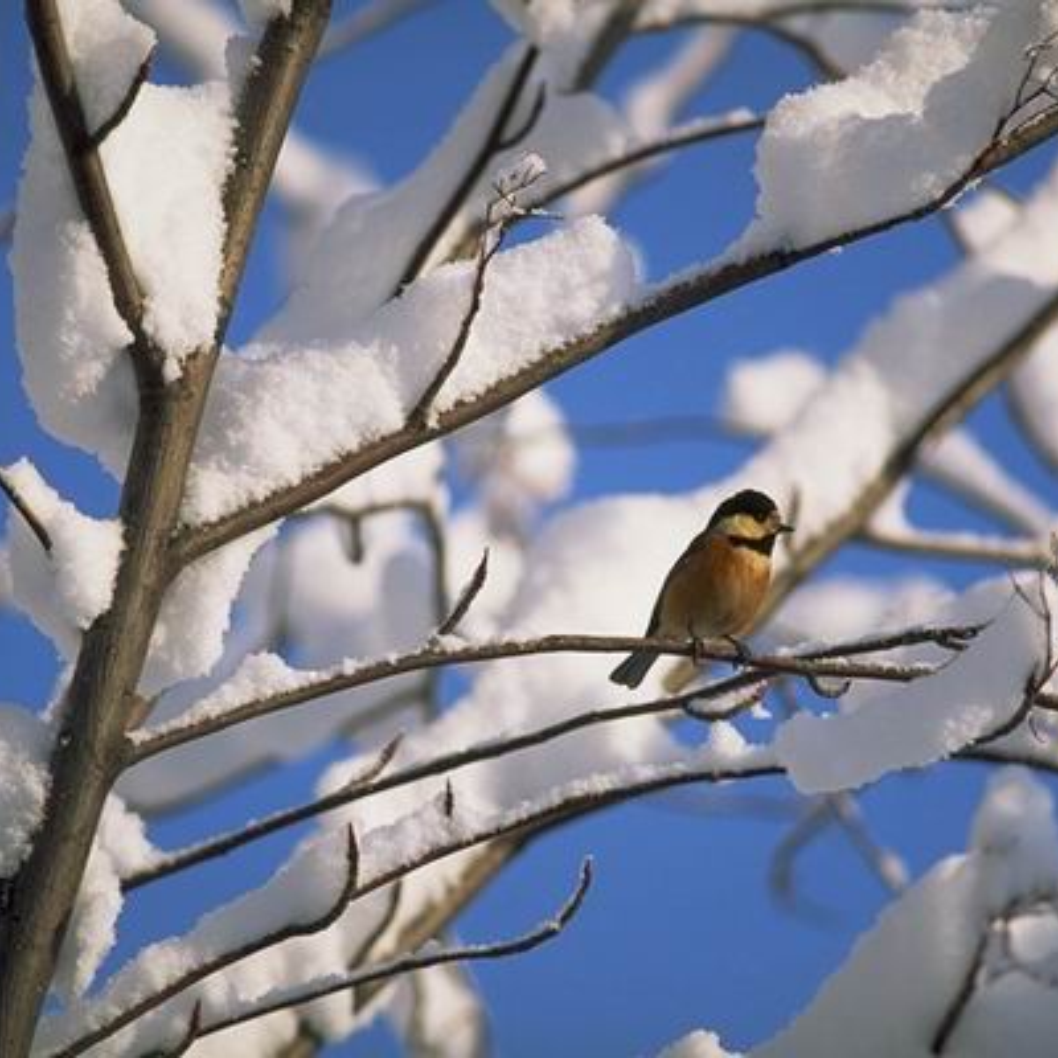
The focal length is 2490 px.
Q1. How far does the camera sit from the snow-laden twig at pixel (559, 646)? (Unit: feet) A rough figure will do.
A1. The snow-laden twig at pixel (559, 646) lies at roughly 5 ft from the camera.

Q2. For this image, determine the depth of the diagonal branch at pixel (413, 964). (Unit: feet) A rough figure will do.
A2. The diagonal branch at pixel (413, 964) is at a depth of 5 ft.

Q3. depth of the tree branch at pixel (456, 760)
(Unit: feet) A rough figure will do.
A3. From the lens, the tree branch at pixel (456, 760) is about 5 ft away.

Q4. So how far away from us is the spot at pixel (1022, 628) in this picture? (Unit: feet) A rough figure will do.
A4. Measured from the camera, the spot at pixel (1022, 628) is 5 ft away.

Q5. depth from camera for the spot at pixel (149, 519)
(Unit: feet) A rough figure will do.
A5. In this image, the depth of the spot at pixel (149, 519) is roughly 5 ft.

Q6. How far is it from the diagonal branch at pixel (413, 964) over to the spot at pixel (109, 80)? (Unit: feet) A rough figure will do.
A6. Straight-line distance, the diagonal branch at pixel (413, 964) to the spot at pixel (109, 80): 2 ft.

